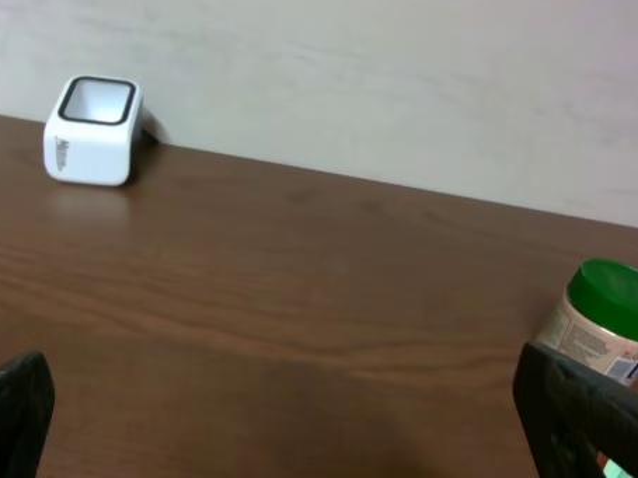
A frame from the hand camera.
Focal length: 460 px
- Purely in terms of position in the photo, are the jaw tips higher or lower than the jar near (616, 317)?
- The jaw tips are lower in the photo.
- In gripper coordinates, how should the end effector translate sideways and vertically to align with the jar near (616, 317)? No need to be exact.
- Move 226 mm right and 112 mm down.
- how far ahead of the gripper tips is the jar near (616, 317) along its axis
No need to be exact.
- Still 179 mm.
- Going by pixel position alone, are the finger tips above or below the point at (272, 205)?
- In the photo, the finger tips are below the point at (272, 205).
